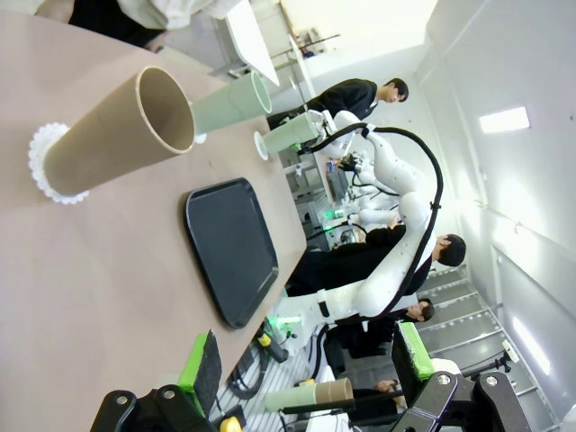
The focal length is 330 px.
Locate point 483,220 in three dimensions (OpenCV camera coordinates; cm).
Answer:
(266.1, -2.0, 387.0)

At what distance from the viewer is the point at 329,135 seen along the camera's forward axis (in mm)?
1096

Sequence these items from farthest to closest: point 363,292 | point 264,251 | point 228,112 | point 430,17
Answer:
point 430,17 → point 363,292 → point 264,251 → point 228,112

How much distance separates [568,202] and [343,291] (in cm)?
243.9

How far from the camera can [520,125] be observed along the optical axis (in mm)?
2459

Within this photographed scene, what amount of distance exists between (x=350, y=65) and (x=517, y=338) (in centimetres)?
402.3

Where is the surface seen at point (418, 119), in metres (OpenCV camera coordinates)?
(2.086, -1.601, 4.694)

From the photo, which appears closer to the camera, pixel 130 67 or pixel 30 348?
pixel 30 348

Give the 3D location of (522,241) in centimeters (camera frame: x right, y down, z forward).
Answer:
(260.0, 22.0, 295.0)

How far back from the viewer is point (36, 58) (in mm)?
278

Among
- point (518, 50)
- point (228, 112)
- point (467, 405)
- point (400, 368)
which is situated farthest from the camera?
point (518, 50)

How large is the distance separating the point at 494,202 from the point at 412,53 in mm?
2227

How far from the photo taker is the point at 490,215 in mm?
3656

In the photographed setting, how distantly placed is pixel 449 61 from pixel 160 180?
4.26 metres

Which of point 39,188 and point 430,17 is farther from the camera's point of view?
point 430,17

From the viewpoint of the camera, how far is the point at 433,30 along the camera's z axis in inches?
139.14

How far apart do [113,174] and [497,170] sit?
12.953ft

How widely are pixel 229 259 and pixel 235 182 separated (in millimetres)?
191

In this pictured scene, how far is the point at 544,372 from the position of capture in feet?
8.23

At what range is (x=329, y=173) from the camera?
2465 millimetres

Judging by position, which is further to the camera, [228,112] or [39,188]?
[228,112]

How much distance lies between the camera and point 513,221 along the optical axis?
3077mm

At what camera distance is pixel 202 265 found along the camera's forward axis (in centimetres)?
52.3
